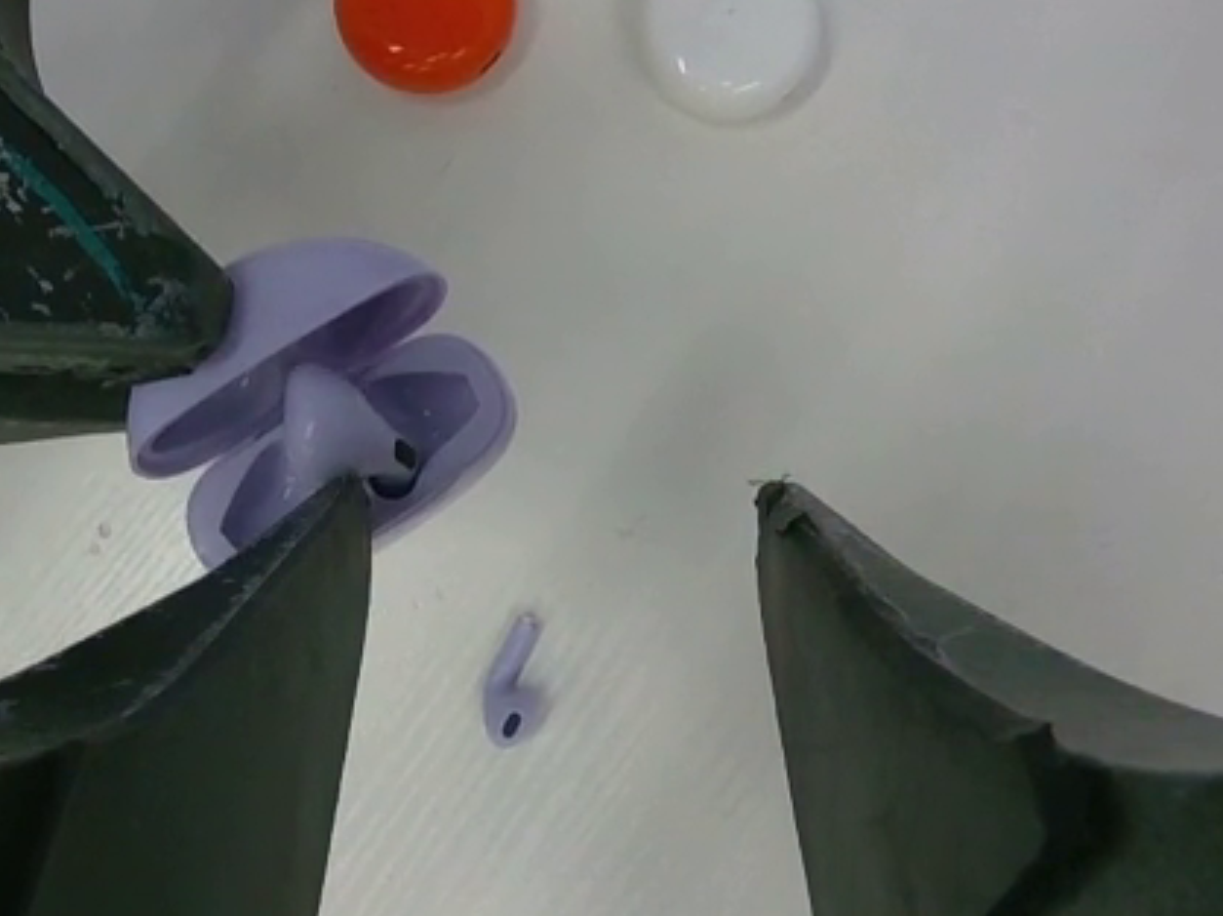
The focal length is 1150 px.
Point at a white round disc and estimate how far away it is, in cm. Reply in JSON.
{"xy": [729, 13], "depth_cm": 29.8}
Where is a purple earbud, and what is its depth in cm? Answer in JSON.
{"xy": [513, 706], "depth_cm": 29.1}
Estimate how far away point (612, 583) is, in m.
0.30
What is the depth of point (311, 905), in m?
0.12
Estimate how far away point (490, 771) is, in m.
0.29
